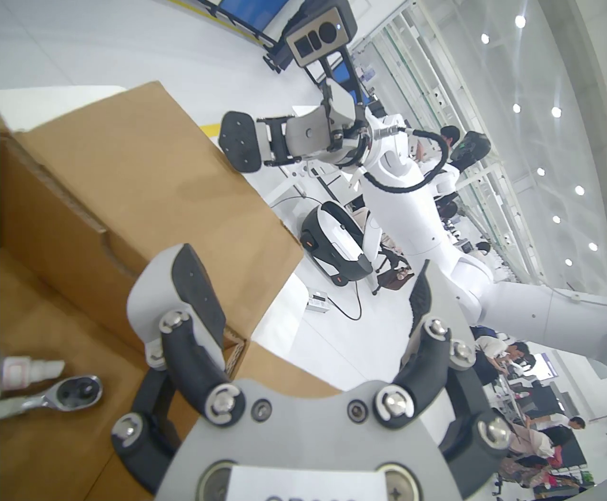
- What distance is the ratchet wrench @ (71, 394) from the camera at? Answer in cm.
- 20.1 centimetres.
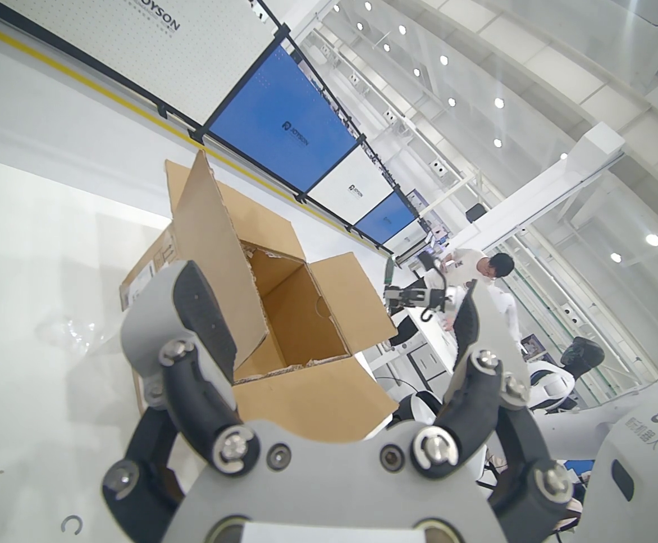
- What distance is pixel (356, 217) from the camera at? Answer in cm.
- 476.5 centimetres.
